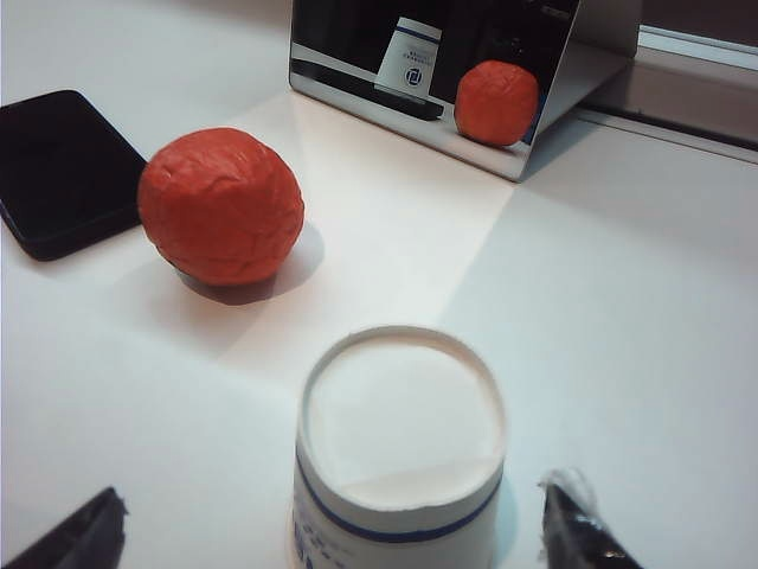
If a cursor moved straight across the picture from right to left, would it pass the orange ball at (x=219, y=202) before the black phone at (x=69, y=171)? Yes
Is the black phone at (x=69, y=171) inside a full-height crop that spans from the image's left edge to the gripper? Yes
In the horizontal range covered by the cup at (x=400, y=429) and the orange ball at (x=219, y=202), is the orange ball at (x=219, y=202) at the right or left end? Left
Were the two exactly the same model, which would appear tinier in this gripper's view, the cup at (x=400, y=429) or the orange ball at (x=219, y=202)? The orange ball
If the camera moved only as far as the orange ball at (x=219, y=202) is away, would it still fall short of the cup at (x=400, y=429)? No
